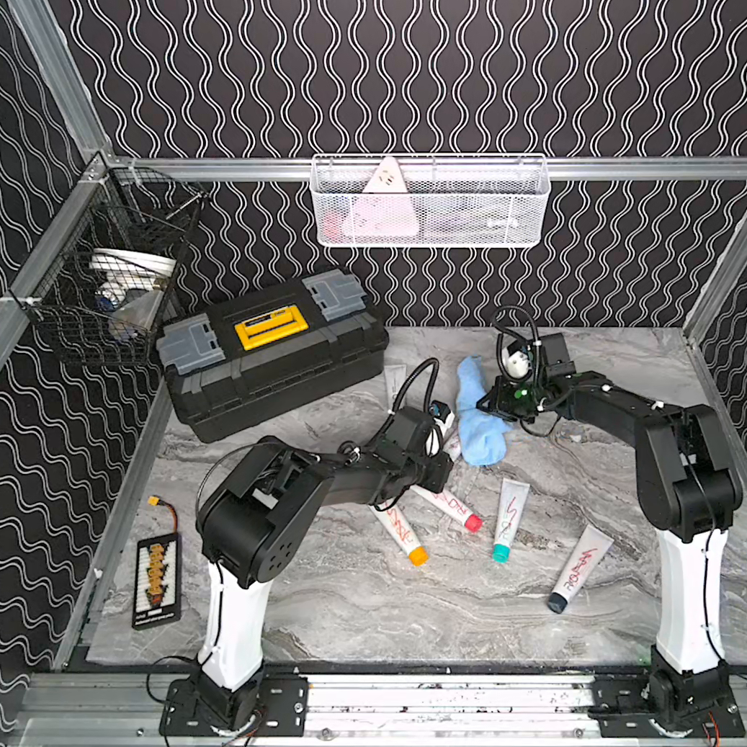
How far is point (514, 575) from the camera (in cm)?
88.2
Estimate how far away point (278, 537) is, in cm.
51.9
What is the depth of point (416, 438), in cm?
81.1
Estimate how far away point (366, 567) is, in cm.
88.7
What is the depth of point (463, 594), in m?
0.861
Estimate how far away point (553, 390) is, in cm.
81.2
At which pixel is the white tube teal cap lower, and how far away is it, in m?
(513, 493), 0.962 m
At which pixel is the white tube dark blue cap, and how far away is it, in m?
(594, 542), 0.910 m
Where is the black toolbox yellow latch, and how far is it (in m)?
(266, 356), 0.963 m
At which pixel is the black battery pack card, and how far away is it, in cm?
(158, 603), 83.9 cm
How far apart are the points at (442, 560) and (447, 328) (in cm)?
54.7
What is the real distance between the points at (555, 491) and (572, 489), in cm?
3.2
